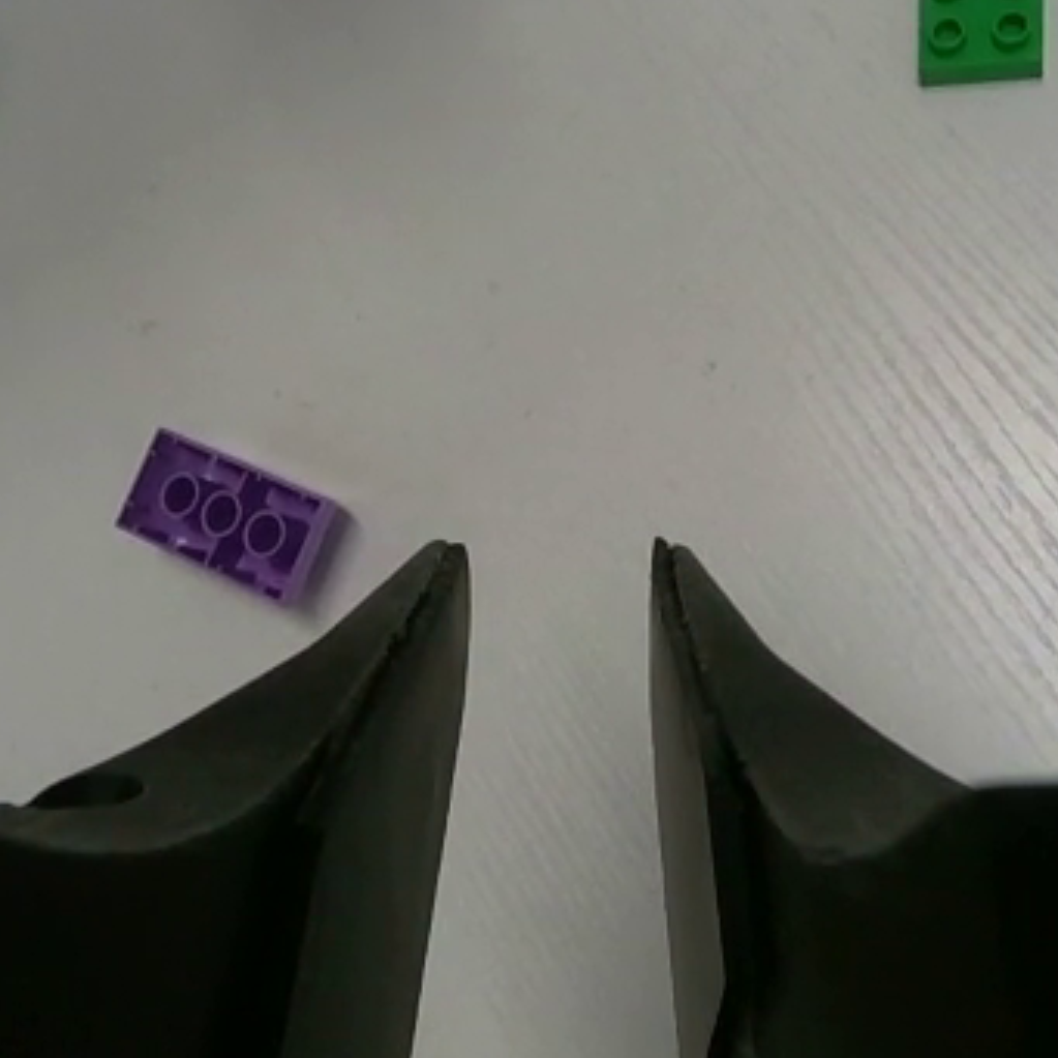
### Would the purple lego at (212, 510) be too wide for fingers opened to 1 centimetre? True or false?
true

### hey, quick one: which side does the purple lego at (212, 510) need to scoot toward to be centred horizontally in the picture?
right

